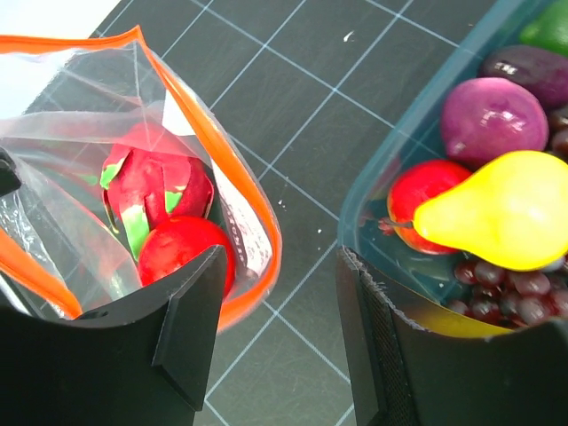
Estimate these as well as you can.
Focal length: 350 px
Is the yellow pear out of reach for the gripper fingertips if they can only go 26 cm in a straight line?
no

To sit in the horizontal centre of the image, should the red fruit seen at (178, 240) move right or left?
right

Does the white label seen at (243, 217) fall outside a 4 cm radius around the gripper's fingertips?
yes

